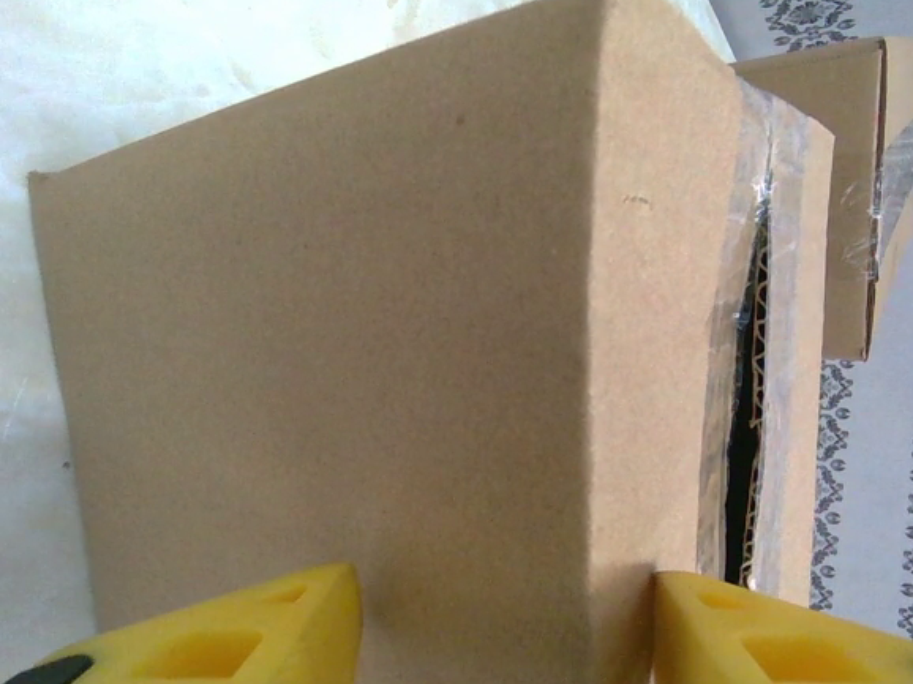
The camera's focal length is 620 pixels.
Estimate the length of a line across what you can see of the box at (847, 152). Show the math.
True span ≈ 11.7 cm
Edge pixels: (826, 47), (880, 313)
Span in the image = √((880 - 826)² + (313 - 47)²) = 271 px
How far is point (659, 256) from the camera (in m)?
0.08
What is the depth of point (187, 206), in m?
0.11
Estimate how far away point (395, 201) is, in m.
0.08
